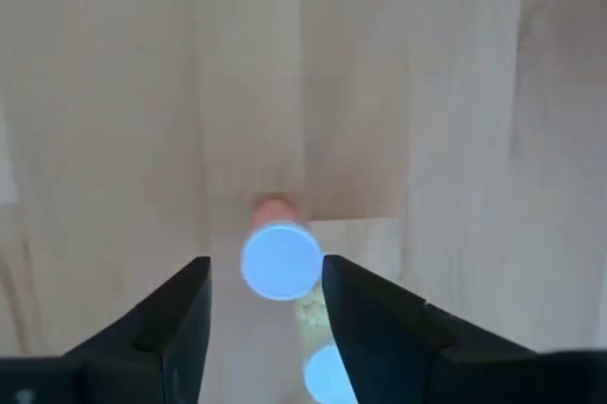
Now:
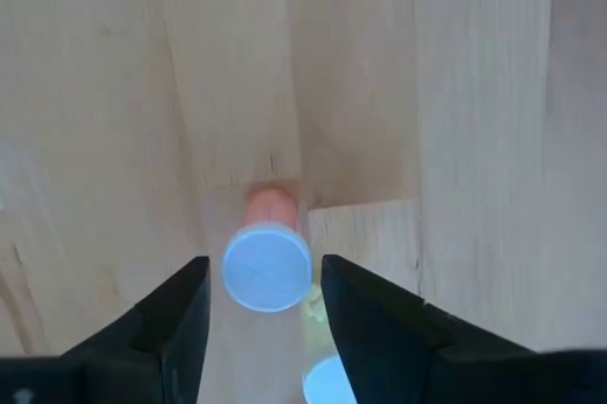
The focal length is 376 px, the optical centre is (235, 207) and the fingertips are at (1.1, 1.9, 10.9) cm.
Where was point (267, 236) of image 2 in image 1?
[283, 232]
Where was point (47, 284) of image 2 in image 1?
[52, 277]
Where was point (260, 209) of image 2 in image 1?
[266, 215]
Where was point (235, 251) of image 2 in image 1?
[254, 244]
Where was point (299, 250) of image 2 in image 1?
[312, 245]
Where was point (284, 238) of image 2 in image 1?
[299, 234]
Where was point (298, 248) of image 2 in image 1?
[311, 243]
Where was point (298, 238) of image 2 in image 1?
[311, 236]
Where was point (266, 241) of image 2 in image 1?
[282, 235]
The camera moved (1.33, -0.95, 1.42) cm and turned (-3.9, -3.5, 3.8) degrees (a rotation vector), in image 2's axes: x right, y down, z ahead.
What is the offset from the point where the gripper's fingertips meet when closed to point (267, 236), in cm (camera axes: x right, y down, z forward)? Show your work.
In image 1: (283, 232)
Lens distortion: small
With the camera's turn undone = (283, 232) rotated by (3.9, 3.5, -3.8) degrees = (307, 202)
Disparity in x = 307 - 267 = 40 px
Pixels from centre = 307 - 235 = 72 px
Depth = (focal length · move right - pixels from centre · move ahead) / disparity = (376 · 1.33 - 72 · 1.42) / 40 = (500.08 - 102.24) / 40 = 397.84 / 40 = 9.9 cm
Right of the camera = (x - centre x) · depth / focal length = (267 - 235) · 9.9 / 376 = 0.8 cm
Down from the camera = (y - centre y) · depth / focal length = (236 - 207) · 9.9 / 376 = 0.8 cm
Offset = (right, down, depth) - fingertips = (0.8, 0.8, 9.9) - (1.1, 1.9, 10.9) = (-0.3, -1.1, -1.0) cm
Is that point where the fingertips would close? maybe
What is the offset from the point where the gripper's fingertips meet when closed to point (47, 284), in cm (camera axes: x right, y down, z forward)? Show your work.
In image 1: (52, 277)
Lens distortion: small
With the camera's turn undone = (52, 277) rotated by (3.9, 3.5, -3.8) degrees = (85, 260)
Disparity in x = 85 - 47 = 38 px
Pixels from centre = 85 - 235 = -150 px
Depth = (focal length · move right - pixels from centre · move ahead) / disparity = (376 · 1.33 - (-150) · 1.42) / 38 = (500.08 - (-213)) / 38 = 713.08 / 38 = 18.8 cm
Right of the camera = (x - centre x) · depth / focal length = (47 - 235) · 18.8 / 376 = -9.4 cm
Down from the camera = (y - centre y) · depth / focal length = (284 - 207) · 18.8 / 376 = 3.9 cm
Offset = (right, down, depth) - fingertips = (-9.4, 3.9, 18.8) - (1.1, 1.9, 10.9) = (-10.5, 2.0, 7.9) cm
Is that point where the fingertips would close? no
